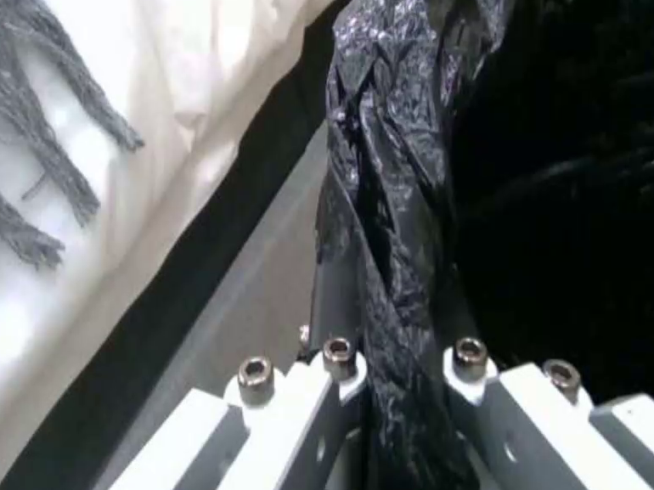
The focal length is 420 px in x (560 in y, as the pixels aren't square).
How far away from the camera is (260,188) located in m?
0.51

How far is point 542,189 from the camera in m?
0.18

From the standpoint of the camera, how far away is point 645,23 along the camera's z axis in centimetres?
14.5

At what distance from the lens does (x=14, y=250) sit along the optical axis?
0.829ft

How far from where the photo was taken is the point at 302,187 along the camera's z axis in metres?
0.56

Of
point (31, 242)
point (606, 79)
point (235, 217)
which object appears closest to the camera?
point (606, 79)

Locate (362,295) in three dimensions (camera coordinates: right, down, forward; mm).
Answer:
(9, 10, 108)

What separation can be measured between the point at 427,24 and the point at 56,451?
0.35m

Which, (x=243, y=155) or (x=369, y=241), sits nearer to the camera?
(x=369, y=241)

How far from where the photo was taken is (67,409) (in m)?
0.33

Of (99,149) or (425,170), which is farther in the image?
(99,149)

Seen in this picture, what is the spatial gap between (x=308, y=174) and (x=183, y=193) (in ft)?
0.71

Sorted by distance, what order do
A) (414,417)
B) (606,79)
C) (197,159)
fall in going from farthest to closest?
(197,159)
(606,79)
(414,417)

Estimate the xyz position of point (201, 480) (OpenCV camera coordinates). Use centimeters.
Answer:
(-2.3, 3.3, 7.7)

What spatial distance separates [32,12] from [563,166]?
0.31m

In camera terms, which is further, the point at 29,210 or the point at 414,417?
the point at 29,210

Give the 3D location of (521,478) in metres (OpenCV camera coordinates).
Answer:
(0.039, 0.035, 0.079)

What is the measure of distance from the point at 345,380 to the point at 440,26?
7.8cm

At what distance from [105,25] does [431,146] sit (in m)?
0.28

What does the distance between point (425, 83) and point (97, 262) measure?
0.874 feet

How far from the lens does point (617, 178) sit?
0.564ft

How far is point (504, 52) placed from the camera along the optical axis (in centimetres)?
12.8

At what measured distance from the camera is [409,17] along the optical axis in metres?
0.12
